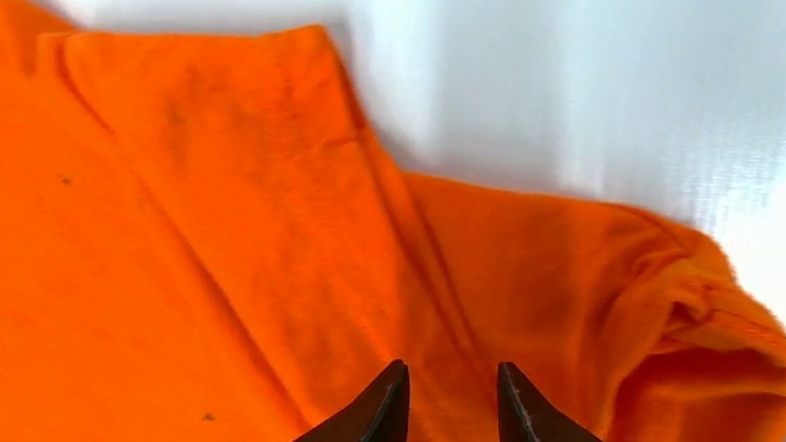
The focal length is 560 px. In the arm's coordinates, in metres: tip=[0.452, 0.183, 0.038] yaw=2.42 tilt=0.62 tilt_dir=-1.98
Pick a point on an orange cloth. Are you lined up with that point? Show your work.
Orange cloth: pixel (221, 255)
Going straight down, the gripper lands at: (459, 356)
Error right in the image ≈ -0.072 m
Error up in the image ≈ 0.026 m
Image right, in the arm's axes = (cos(yaw), sin(yaw)) = (cos(2.42), sin(2.42)) = (-0.751, 0.661)
Image up, in the arm's axes = (-sin(yaw), cos(yaw)) = (-0.661, -0.751)
Move = error right × image right + error up × image up = -0.072 × (-0.751, 0.661) + 0.026 × (-0.661, -0.751) = (0.037, -0.067) m
Target = tip + move = (0.452, 0.183) + (0.037, -0.067) = (0.489, 0.116) m
Length of the move = √(0.037² + (-0.067)²) = 0.077 m
Lined up (within 0.02 m)? 0.077 ≥ 0.02, so no
